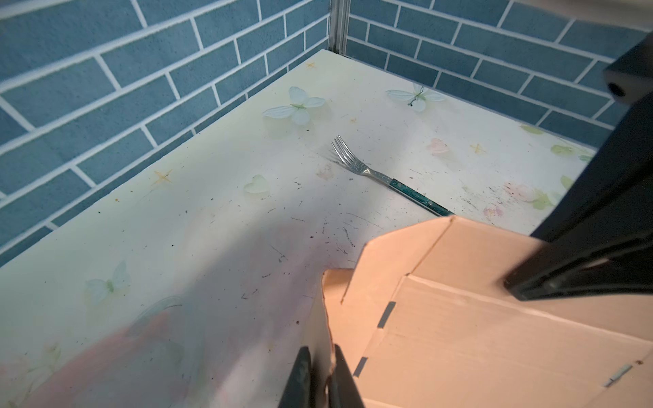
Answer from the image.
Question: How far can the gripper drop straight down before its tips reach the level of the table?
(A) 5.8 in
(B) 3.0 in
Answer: (A) 5.8 in

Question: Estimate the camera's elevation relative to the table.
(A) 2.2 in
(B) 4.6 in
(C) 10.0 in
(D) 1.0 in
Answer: (C) 10.0 in

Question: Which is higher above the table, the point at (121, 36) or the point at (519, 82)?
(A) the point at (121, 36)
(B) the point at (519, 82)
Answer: (A) the point at (121, 36)

